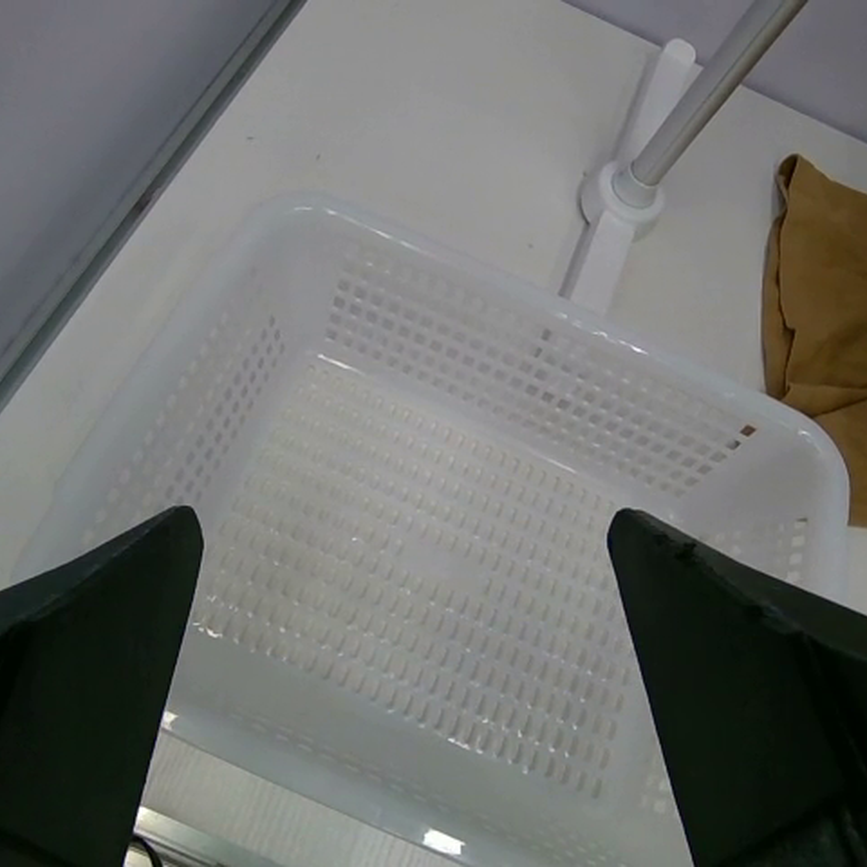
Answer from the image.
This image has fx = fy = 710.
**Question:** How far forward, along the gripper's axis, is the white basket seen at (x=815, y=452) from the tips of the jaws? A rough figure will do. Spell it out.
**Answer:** sixteen centimetres

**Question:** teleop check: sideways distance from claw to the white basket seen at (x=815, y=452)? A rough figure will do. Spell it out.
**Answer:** right by twenty-one centimetres

